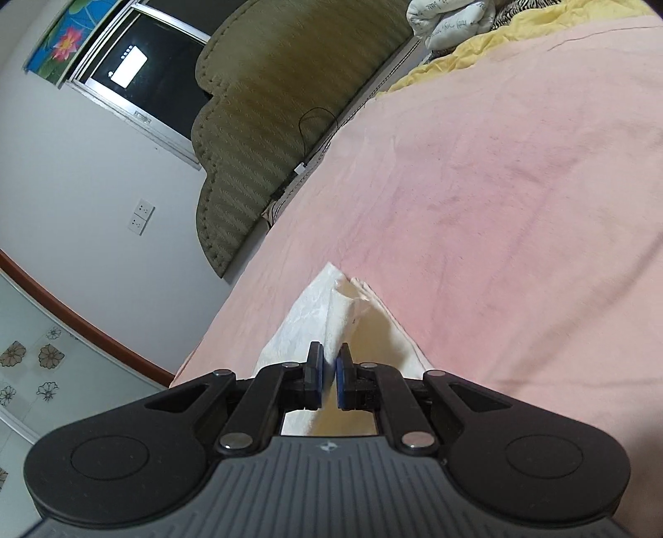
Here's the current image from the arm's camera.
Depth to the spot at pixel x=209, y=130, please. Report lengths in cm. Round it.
128 cm.
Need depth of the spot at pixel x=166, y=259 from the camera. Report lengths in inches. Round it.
56 in.
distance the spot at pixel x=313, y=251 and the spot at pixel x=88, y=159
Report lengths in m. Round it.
1.55 m.
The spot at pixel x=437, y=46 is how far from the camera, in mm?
607 mm.
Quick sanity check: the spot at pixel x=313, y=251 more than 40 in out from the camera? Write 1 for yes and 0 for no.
0
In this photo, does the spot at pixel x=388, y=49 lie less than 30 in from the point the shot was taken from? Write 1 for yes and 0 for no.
0
